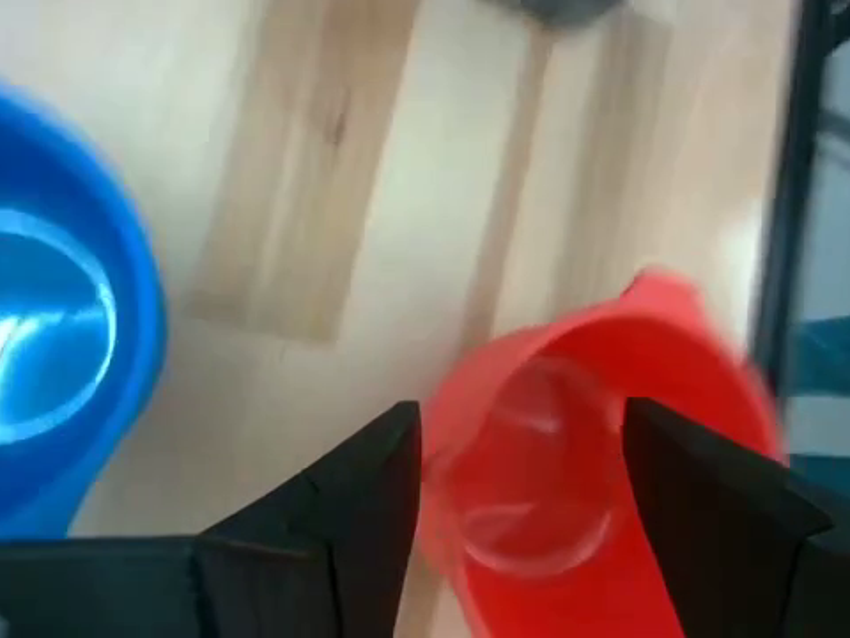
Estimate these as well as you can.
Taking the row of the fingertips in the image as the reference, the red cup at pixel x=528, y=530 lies below it.
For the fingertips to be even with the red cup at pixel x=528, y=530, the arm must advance 3.9 cm.
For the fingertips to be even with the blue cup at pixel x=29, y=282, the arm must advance 2.9 cm.
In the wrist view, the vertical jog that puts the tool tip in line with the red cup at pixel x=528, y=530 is 5.7 cm down.
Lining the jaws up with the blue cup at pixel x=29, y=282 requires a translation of 11.2 cm to the left and 2.0 cm up.
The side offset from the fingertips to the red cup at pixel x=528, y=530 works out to 0.7 cm to the right.
